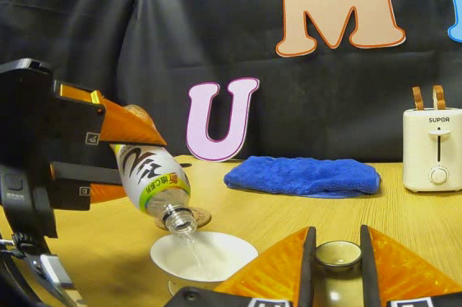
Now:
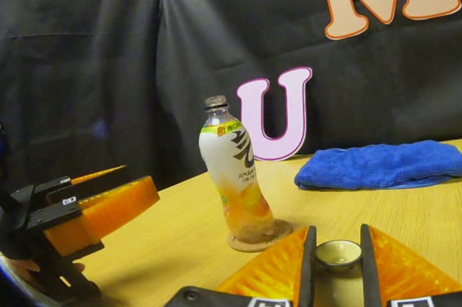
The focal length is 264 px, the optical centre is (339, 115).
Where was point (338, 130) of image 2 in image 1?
[274, 141]
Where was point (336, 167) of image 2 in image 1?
[263, 172]
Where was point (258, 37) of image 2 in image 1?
[217, 43]
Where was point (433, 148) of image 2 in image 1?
[351, 166]
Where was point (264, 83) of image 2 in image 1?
[214, 87]
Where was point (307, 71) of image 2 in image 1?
[255, 82]
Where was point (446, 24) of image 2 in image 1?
[389, 54]
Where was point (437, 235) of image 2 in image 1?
[330, 239]
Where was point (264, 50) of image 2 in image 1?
[220, 56]
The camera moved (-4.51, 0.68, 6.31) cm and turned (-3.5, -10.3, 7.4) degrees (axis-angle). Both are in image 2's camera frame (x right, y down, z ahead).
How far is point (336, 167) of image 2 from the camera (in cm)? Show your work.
In image 1: (263, 172)
Lens distortion: too large to triangulate
Depth ≈ 54.7 cm
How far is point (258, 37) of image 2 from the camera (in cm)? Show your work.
In image 1: (217, 43)
Lens distortion: too large to triangulate
Depth ≈ 85.1 cm
